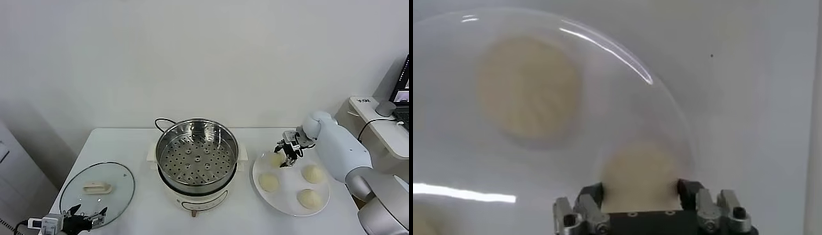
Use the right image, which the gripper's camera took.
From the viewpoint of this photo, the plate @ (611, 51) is 10 inches away.
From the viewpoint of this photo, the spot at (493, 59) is 9 inches away.
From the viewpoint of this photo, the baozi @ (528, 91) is 10 inches away.
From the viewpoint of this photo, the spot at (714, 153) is 11 inches away.
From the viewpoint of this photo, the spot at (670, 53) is 11 inches away.
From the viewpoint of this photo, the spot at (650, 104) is 10 inches away.
